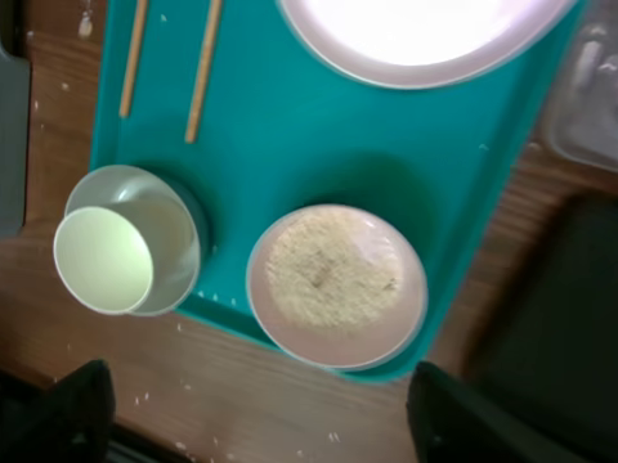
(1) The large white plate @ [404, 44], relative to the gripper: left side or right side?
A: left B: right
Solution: B
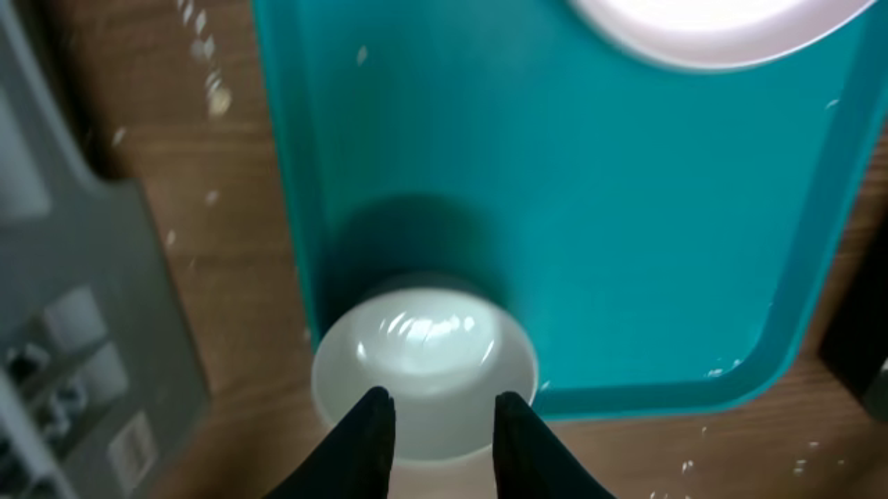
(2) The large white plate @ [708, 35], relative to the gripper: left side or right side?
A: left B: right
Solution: B
